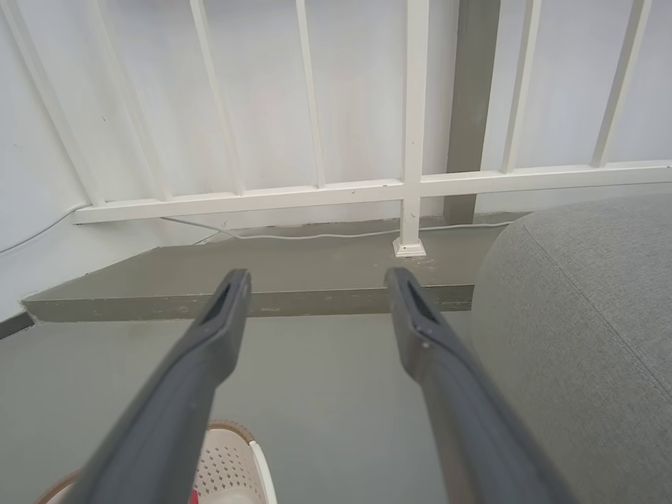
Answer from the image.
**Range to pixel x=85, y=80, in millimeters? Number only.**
752

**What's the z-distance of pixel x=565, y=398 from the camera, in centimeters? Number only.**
32.9

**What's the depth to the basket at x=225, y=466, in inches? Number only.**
17.5

